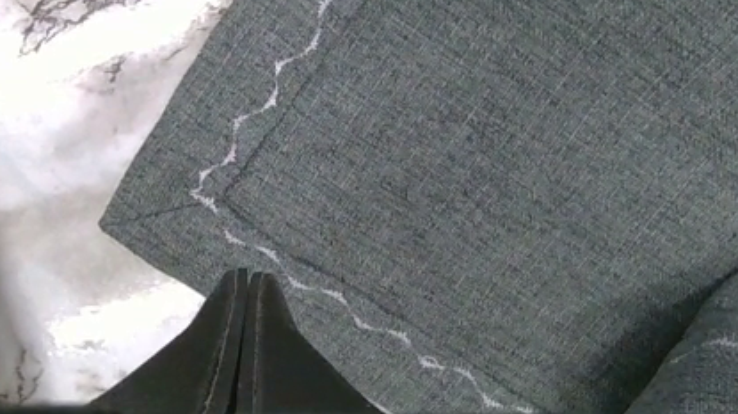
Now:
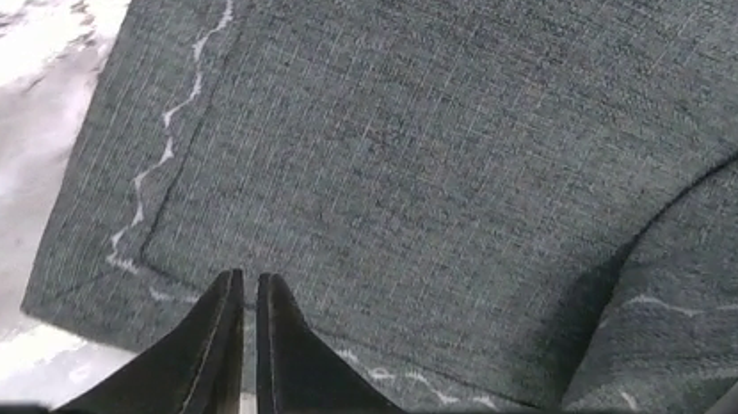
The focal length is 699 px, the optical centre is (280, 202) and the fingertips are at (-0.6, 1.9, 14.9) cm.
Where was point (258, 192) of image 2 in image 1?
[350, 157]
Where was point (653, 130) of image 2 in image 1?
out of view
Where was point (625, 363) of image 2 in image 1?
[698, 402]
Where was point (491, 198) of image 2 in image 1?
[578, 210]
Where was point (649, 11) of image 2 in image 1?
out of view
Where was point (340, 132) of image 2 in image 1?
[442, 115]
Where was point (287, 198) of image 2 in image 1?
[377, 169]
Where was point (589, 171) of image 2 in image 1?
[683, 203]
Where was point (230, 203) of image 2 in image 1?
[320, 163]
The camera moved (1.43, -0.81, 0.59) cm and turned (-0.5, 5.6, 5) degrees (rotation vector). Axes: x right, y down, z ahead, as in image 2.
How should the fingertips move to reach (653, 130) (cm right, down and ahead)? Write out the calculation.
In image 1: out of view, so can't triangulate
Depth by eye ≈ 19.6 cm
Right of the camera = (x - centre x) · depth / focal length = (653 - 280) · 19.6 / 699 = 10.5 cm
Down from the camera = (y - centre y) · depth / focal length = (130 - 202) · 19.6 / 699 = -2.0 cm
From the fingertips = (right, down, depth) - fingertips = (10.5, -2.0, 19.6) - (-0.6, 1.9, 14.9) = (11.1, -3.9, 4.7) cm
Between the fingers? no
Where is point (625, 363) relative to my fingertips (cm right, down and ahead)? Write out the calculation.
In image 1: (698, 402)
Lens distortion: too large to triangulate
Depth by eye ≈ 19.1 cm
Right of the camera = (x - centre x) · depth / focal length = (625 - 280) · 19.1 / 699 = 9.4 cm
Down from the camera = (y - centre y) · depth / focal length = (363 - 202) · 19.1 / 699 = 4.4 cm
From the fingertips = (right, down, depth) - fingertips = (9.4, 4.4, 19.1) - (-0.6, 1.9, 14.9) = (10.0, 2.5, 4.2) cm
Between the fingers? no
